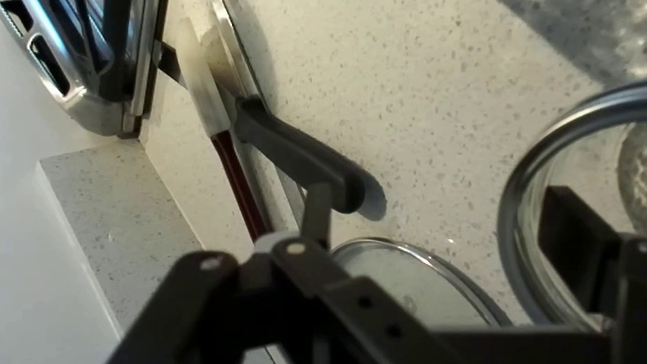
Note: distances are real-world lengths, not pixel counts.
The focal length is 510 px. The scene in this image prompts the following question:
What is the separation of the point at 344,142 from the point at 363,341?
24.6cm

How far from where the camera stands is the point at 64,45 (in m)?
0.544

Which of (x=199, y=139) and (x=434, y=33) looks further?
(x=199, y=139)

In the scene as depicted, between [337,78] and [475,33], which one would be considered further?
[337,78]

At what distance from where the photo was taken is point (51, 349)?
17.68 inches

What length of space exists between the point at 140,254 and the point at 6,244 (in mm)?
118

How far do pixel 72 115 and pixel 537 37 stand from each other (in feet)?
1.637

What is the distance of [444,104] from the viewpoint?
0.850 feet

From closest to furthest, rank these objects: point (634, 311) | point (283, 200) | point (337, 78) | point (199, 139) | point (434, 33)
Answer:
point (634, 311) < point (434, 33) < point (337, 78) < point (283, 200) < point (199, 139)

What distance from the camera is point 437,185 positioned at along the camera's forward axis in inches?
10.92

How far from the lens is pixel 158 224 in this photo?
53.5cm

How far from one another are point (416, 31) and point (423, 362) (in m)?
0.211

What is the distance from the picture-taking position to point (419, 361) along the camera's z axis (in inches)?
3.08

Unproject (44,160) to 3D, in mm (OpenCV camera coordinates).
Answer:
(-286, -22, 538)

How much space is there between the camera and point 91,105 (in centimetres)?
54.1

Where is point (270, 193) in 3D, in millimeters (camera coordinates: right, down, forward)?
(-42, 9, 412)

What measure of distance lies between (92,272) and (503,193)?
395mm

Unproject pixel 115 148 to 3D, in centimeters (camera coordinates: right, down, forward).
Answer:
(-23.0, -3.8, 57.6)

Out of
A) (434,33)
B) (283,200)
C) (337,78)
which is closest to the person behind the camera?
(434,33)

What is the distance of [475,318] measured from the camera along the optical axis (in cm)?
27.8

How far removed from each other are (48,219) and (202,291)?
1.567 feet

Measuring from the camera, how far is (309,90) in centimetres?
33.7

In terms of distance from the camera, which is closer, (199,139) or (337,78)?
(337,78)
